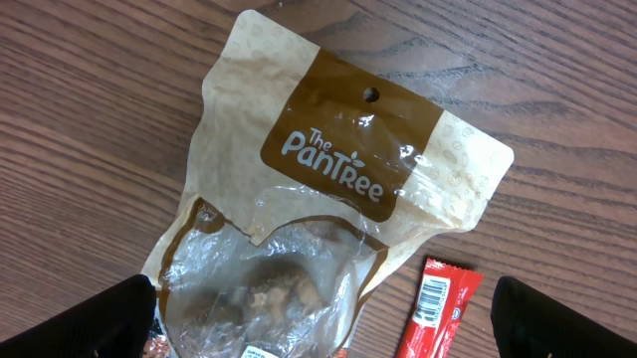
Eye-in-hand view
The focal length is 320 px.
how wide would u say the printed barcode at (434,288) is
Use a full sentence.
The printed barcode at (434,288) has a width of 1.5cm.
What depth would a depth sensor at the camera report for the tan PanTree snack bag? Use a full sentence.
The tan PanTree snack bag lies at roughly 15.4cm from the camera.
